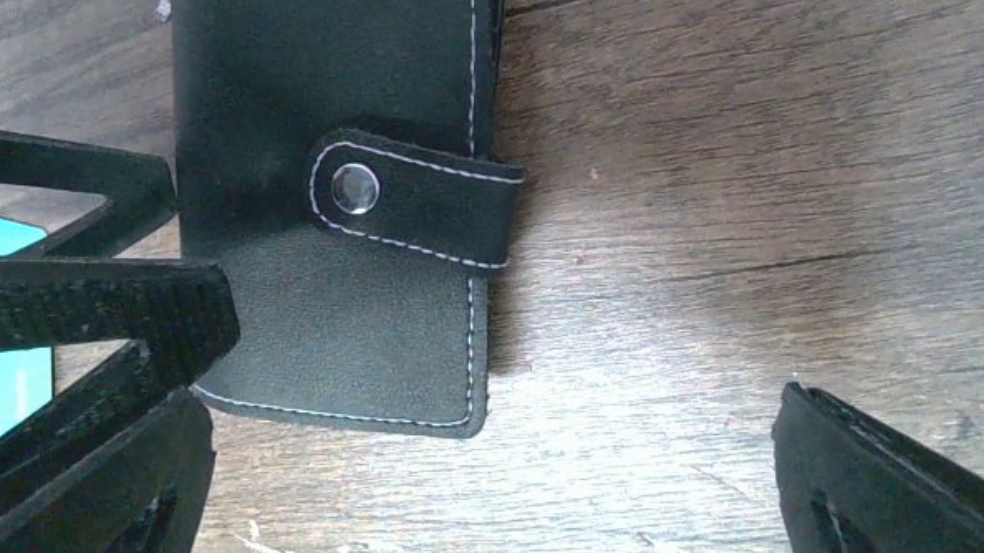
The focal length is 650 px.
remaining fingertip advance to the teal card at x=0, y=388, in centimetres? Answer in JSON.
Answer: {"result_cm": 8.5}
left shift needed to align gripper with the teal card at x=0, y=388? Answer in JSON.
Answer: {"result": true}
